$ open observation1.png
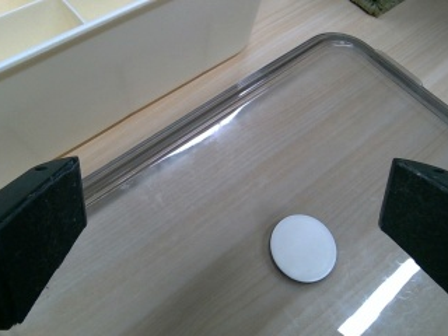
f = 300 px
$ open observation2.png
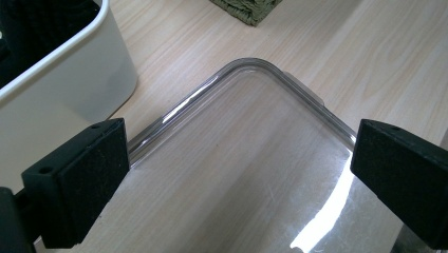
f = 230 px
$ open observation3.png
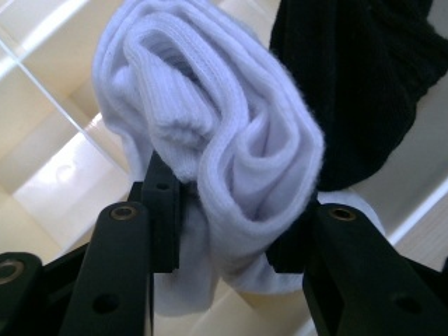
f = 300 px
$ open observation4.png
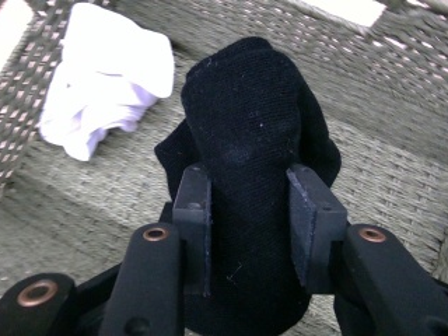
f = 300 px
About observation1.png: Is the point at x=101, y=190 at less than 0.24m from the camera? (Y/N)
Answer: Y.
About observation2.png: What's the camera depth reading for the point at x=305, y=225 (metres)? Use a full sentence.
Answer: The depth of the point at x=305, y=225 is 0.150m.
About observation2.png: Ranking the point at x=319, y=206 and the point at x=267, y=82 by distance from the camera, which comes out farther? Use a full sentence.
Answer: Of the point at x=319, y=206 and the point at x=267, y=82, the one sitting further away is the point at x=267, y=82.
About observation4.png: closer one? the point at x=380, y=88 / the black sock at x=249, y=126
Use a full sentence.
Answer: Comparing how far the point at x=380, y=88 and the black sock at x=249, y=126 are from the camera, the nearer is the black sock at x=249, y=126.
